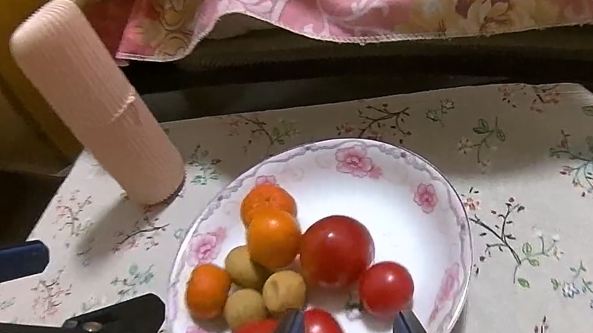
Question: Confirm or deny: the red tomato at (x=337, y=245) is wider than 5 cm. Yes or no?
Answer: No

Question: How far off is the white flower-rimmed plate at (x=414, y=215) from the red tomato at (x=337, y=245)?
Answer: roughly 5.7 cm

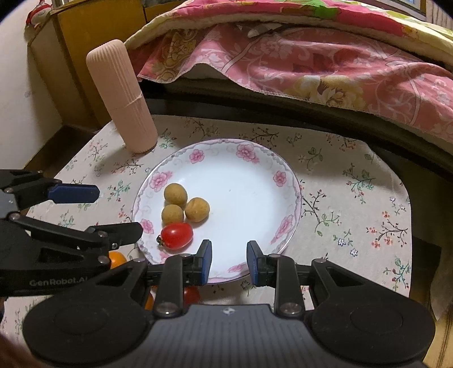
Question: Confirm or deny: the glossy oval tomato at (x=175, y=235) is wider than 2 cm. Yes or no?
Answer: Yes

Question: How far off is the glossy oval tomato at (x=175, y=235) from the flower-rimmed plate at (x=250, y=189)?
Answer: roughly 10.3 cm

